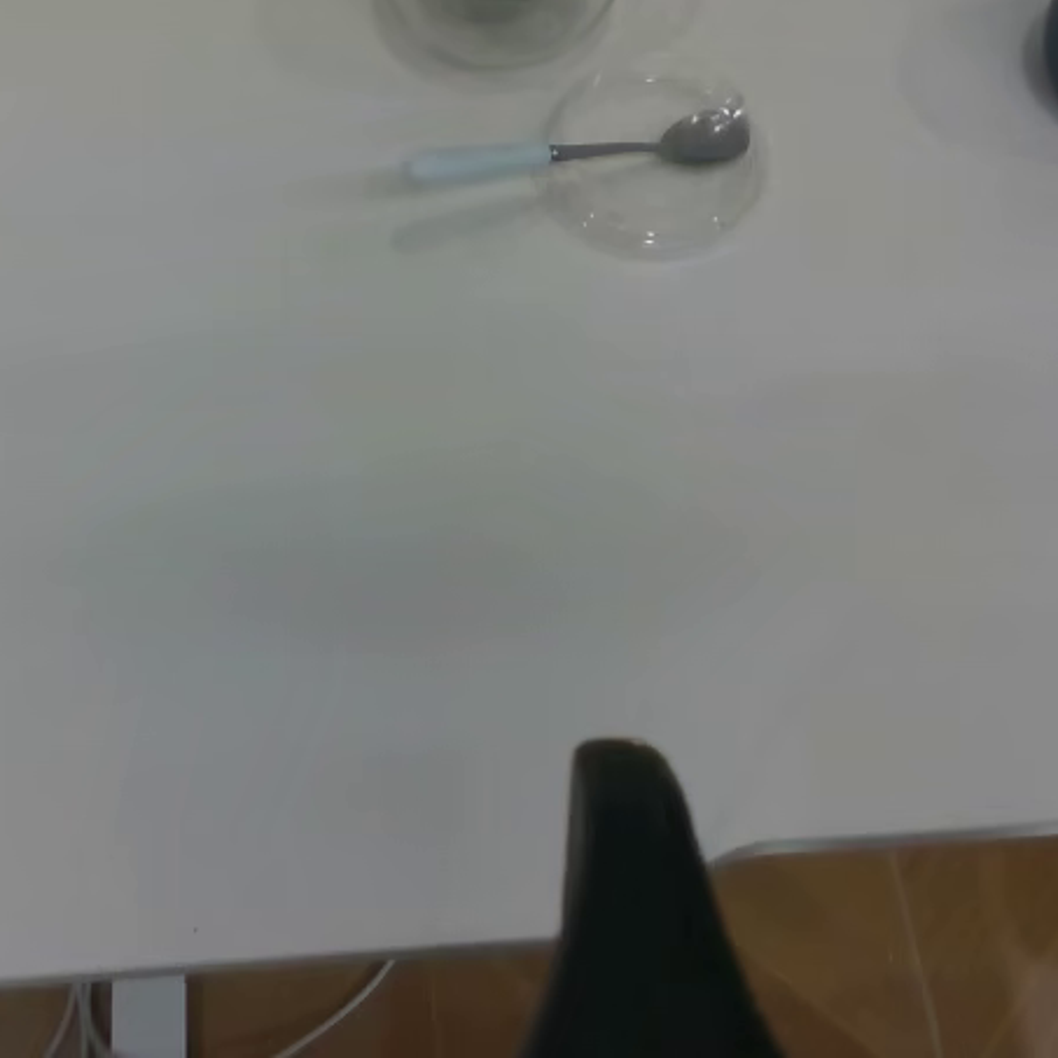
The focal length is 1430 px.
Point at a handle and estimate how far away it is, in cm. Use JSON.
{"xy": [458, 164], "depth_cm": 57.3}
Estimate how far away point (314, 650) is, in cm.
49.5
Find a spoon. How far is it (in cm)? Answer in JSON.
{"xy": [706, 136], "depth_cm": 57.3}
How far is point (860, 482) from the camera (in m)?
0.514
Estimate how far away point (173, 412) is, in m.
0.535
